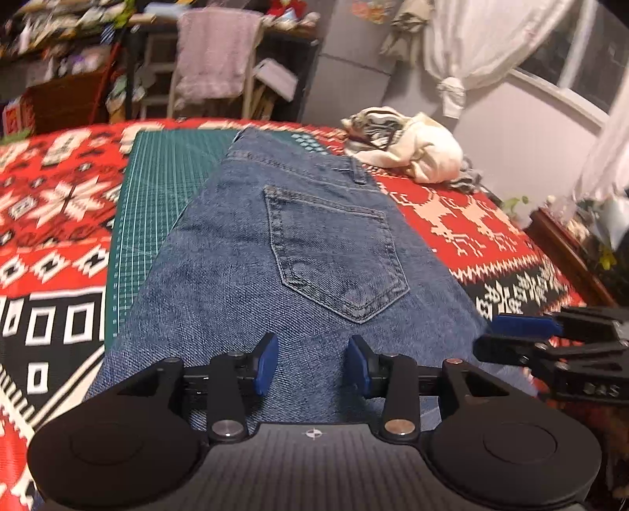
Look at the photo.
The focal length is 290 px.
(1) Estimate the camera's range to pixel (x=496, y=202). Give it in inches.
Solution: 44.9 in
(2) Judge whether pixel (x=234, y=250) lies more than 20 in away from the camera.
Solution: no
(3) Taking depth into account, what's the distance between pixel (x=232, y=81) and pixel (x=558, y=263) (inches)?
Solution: 51.2 in
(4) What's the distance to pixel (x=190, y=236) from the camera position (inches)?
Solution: 7.7 in
